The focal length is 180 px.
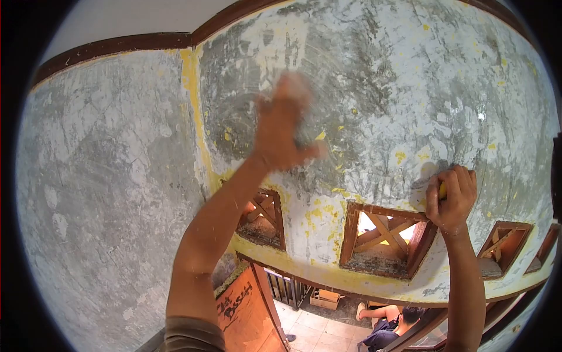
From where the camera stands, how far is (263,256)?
1.822 feet

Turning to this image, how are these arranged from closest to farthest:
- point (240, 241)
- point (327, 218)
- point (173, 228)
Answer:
point (327, 218) → point (173, 228) → point (240, 241)

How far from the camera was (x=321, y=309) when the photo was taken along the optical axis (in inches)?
82.94

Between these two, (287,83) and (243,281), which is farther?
(243,281)

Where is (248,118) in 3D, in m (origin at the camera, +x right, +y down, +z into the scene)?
(-0.093, -0.126, 0.369)

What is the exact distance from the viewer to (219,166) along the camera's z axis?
481mm

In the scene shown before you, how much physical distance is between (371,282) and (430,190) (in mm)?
306

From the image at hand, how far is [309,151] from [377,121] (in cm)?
13.6

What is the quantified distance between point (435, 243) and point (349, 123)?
0.997ft

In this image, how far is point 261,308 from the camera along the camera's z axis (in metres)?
0.74

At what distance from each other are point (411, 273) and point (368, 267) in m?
0.12

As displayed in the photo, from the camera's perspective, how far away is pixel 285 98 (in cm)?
31.1

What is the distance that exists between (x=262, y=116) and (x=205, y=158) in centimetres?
26.0

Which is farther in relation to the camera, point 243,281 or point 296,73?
point 243,281

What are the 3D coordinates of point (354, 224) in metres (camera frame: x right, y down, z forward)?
(0.134, 0.100, 0.356)

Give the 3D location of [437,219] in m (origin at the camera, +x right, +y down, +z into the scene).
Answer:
(0.225, 0.064, 0.204)

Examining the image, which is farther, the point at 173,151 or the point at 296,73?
the point at 173,151

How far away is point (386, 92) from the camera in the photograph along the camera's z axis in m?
0.23

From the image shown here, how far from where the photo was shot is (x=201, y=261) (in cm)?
24.3

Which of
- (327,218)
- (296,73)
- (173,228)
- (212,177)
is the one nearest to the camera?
(296,73)

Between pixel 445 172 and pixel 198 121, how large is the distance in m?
0.57

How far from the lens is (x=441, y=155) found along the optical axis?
8.41 inches

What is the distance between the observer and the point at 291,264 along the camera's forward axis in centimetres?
49.8
